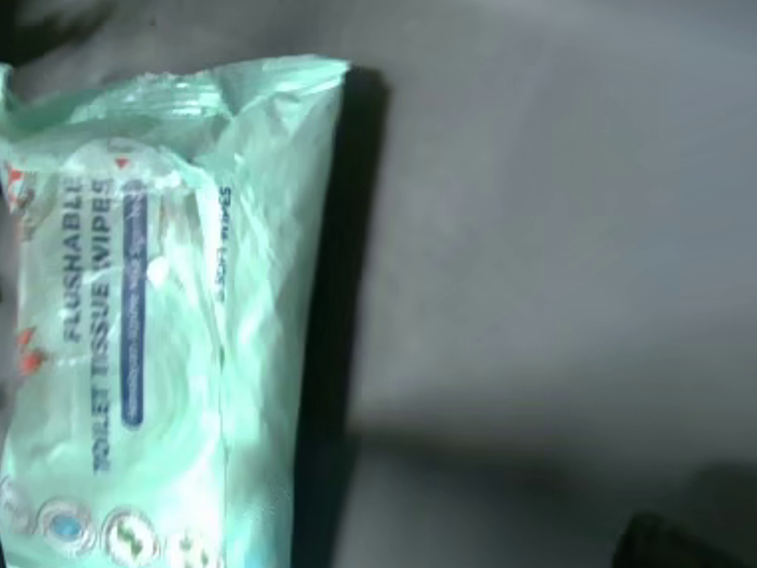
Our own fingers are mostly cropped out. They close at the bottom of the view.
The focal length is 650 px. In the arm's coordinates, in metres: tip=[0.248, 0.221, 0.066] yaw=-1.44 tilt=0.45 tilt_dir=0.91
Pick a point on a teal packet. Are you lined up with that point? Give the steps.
Teal packet: pixel (163, 169)
Going straight down, the gripper lands at: (365, 452)
Error right in the picture ≈ -0.033 m
Error up in the picture ≈ 0.057 m
Picture right, in the arm's axes = (cos(yaw), sin(yaw)) = (cos(-1.44), sin(-1.44)) = (0.130, -0.991)
Picture up, in the arm's axes = (-sin(yaw), cos(yaw)) = (0.991, 0.130)
Move = error right · picture right + error up · picture up = -0.033 · (0.130, -0.991) + 0.057 · (0.991, 0.130) = (0.052, 0.040) m
Target = tip + move = (0.248, 0.221) + (0.052, 0.040) = (0.300, 0.261) m
Distance to move = √(0.052² + 0.040²) = 0.066 m
Lined up (within 0.02 m)? 0.066 ≥ 0.02, so no
